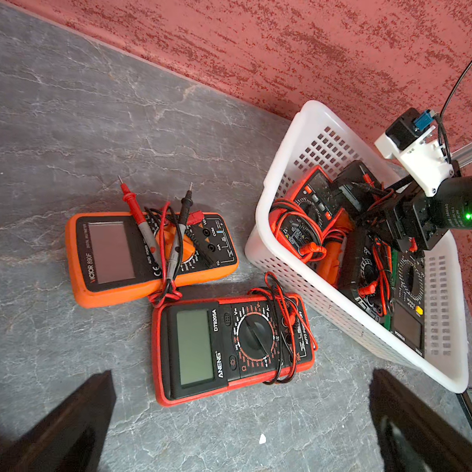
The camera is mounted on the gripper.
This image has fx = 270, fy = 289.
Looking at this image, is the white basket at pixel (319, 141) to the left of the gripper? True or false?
False.

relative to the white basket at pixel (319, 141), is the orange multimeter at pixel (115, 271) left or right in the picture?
left

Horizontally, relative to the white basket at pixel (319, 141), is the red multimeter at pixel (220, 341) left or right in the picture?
left

